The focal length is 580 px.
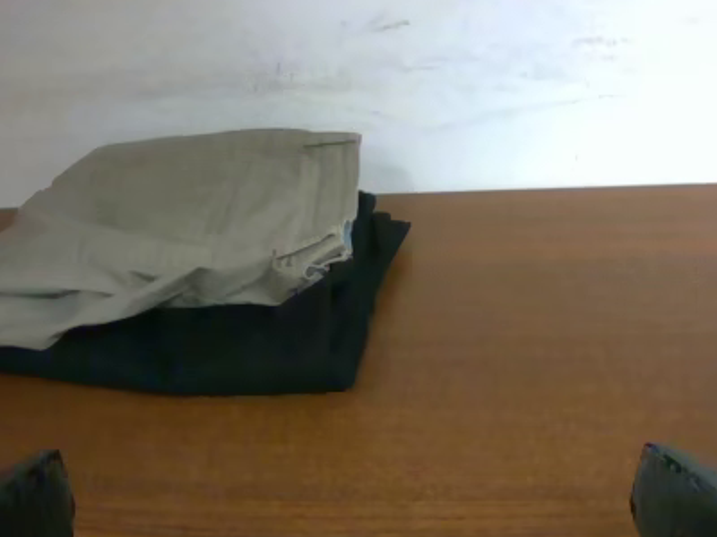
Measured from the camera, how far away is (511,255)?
19.59 inches

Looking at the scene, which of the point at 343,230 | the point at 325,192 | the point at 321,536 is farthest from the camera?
the point at 325,192

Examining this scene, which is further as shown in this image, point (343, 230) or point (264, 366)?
point (343, 230)

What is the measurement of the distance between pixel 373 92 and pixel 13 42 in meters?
0.37

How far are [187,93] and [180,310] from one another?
0.968 ft

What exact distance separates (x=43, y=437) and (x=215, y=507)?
0.13m

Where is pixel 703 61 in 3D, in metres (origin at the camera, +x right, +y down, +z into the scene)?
(0.320, -0.192, 0.537)

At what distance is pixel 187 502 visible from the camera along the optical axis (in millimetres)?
298

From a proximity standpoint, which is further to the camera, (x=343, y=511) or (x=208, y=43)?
(x=208, y=43)

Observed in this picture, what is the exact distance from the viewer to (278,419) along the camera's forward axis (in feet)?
1.13

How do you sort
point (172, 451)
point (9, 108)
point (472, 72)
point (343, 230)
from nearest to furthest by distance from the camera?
point (172, 451), point (343, 230), point (472, 72), point (9, 108)

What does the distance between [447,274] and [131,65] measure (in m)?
0.38

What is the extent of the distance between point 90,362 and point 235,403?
0.10m

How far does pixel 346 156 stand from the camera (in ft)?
1.70

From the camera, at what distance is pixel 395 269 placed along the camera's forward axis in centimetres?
49.2

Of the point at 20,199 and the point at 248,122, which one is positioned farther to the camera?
the point at 20,199

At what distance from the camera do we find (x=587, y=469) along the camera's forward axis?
0.978 feet

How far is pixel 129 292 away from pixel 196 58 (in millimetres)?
306

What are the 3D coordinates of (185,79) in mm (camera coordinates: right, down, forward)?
(-175, -191, 588)

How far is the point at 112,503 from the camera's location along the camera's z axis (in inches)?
11.84

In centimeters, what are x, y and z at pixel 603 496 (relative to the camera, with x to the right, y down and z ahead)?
(12.0, 11.2, 28.3)

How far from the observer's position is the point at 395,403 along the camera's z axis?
35.1 cm

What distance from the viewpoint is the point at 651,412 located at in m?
0.33
